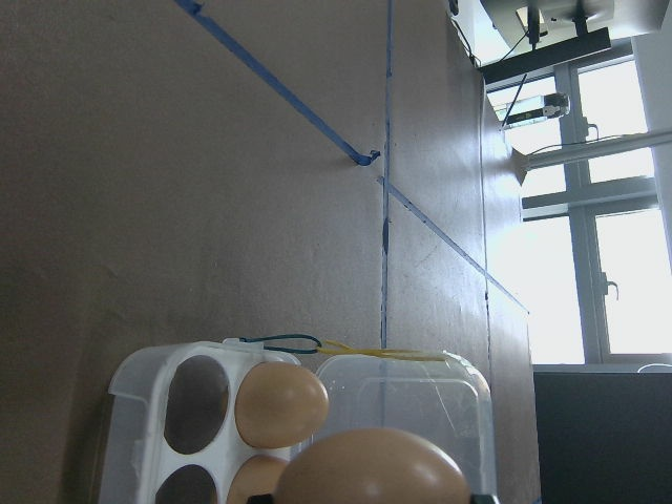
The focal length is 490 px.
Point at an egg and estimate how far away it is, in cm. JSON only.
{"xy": [280, 399], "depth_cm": 23.8}
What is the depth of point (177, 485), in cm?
21.0
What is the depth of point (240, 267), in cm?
29.9
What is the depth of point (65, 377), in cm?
20.0
